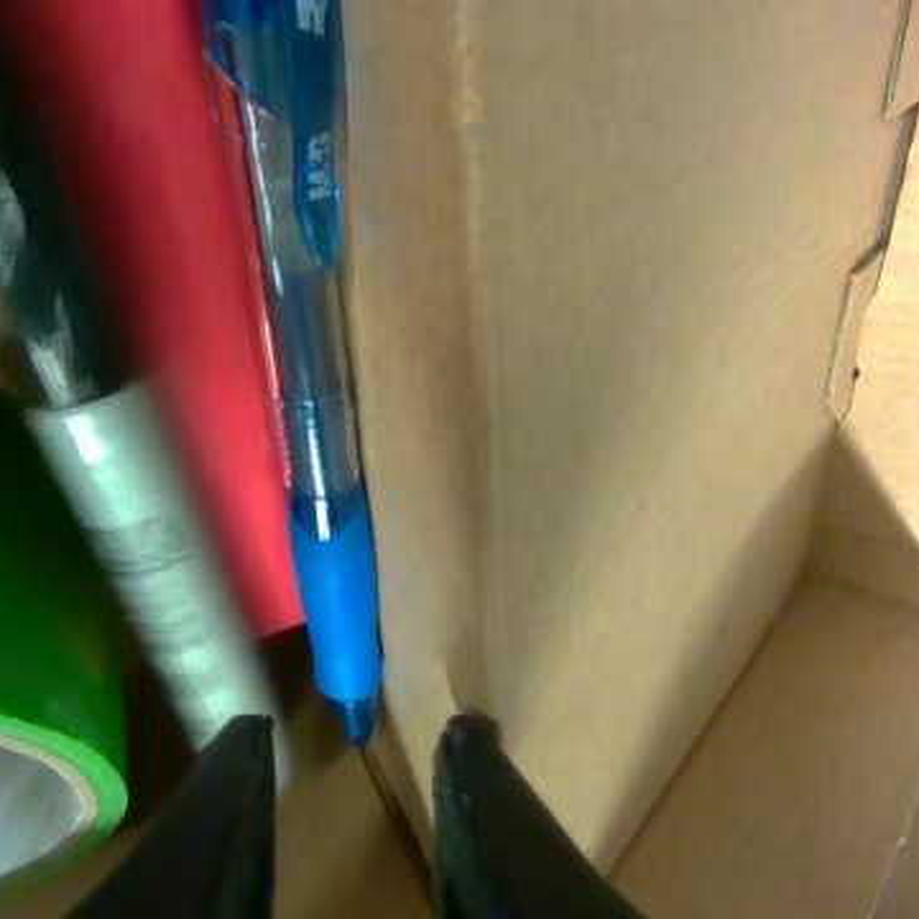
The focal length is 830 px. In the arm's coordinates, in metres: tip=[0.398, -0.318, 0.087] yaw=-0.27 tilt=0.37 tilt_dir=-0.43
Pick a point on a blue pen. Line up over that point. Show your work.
Blue pen: at (271, 37)
Going straight down, the gripper lands at: (282, 590)
Error right in the image ≈ -0.002 m
Error up in the image ≈ 0.073 m
Image right, in the arm's axes = (cos(yaw), sin(yaw)) = (cos(-0.27), sin(-0.27)) = (0.964, -0.267)
Image up, in the arm's axes = (-sin(yaw), cos(yaw)) = (0.267, 0.964)
Move = error right * image right + error up * image up = -0.002 * (0.964, -0.267) + 0.073 * (0.267, 0.964) = (0.018, 0.071) m
New position = tip + move = (0.398, -0.318) + (0.018, 0.071) = (0.416, -0.247) m
Length of the move = sqrt(0.018^2 + 0.071^2) = 0.073 m
Lined up before moving (within 0.02 m)? 0.073 >= 0.02, so no
